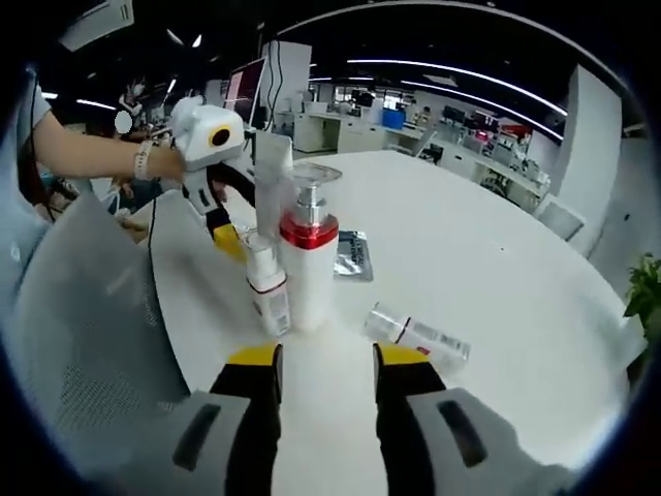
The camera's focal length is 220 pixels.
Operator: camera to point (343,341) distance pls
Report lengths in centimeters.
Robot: 21.9 cm from the camera.
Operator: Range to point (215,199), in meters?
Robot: Roughly 0.211 m from the viewpoint.
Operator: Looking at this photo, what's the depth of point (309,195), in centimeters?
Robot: Somewhere near 14.2 cm.
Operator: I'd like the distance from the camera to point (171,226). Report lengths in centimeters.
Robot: 36.3 cm.
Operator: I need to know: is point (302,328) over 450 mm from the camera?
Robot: no
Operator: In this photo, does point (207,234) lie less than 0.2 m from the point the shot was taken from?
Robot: no
